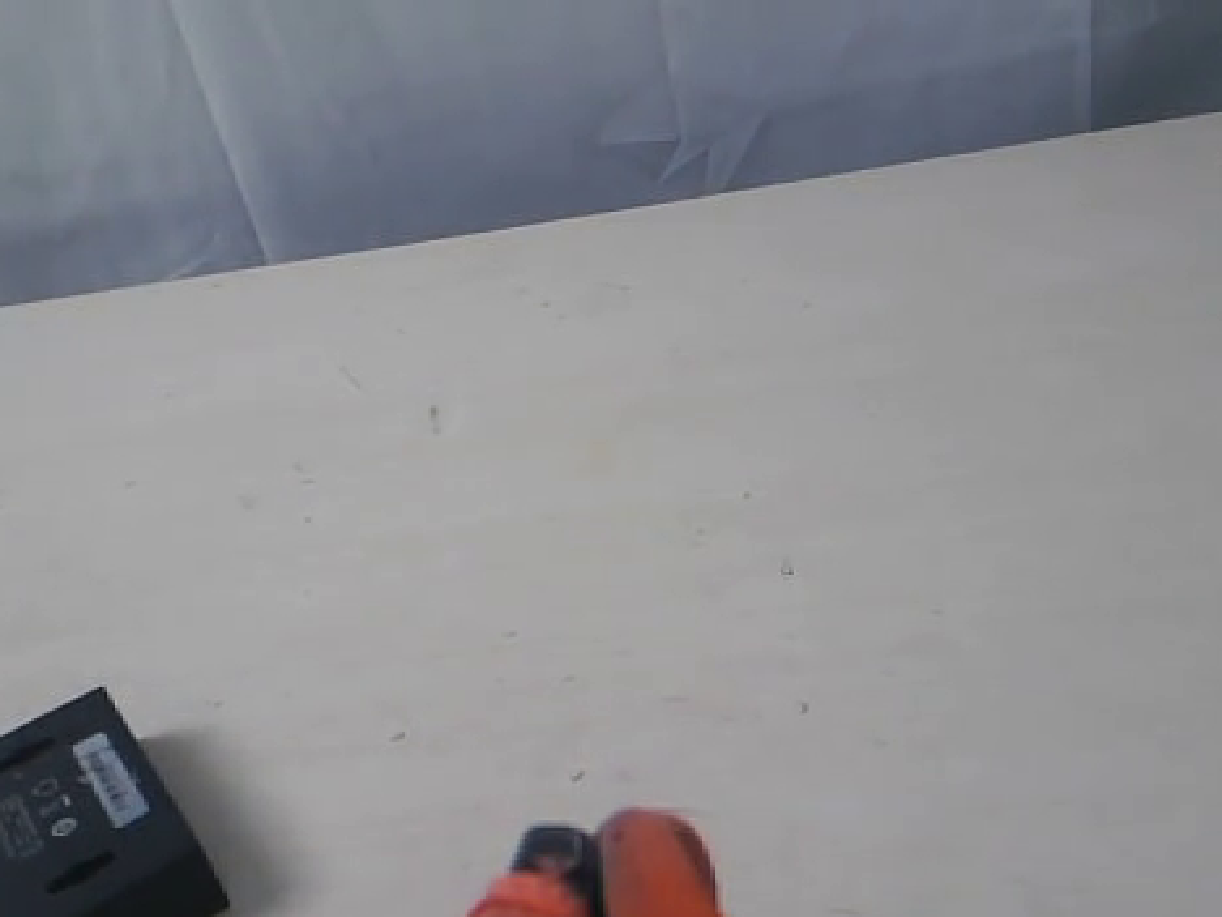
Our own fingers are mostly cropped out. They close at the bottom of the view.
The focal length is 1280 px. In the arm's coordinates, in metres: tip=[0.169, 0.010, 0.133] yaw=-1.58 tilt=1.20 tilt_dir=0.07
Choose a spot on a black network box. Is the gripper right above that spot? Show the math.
Black network box: pixel (71, 847)
Where the gripper would land: below the image
Error right in the image ≈ -0.157 m
Error up in the image ≈ 0.124 m
Image right, in the arm's axes = (cos(yaw), sin(yaw)) = (cos(-1.58), sin(-1.58)) = (-0.009, -1.000)
Image up, in the arm's axes = (-sin(yaw), cos(yaw)) = (1.000, -0.009)
Move = error right * image right + error up * image up = -0.157 * (-0.009, -1.000) + 0.124 * (1.000, -0.009) = (0.125, 0.156) m
Target = tip + move = (0.169, 0.010) + (0.125, 0.156) = (0.294, 0.166) m
Distance to move = sqrt(0.125^2 + 0.156^2) = 0.200 m
Lined up (within 0.02 m)? 0.200 >= 0.02, so no
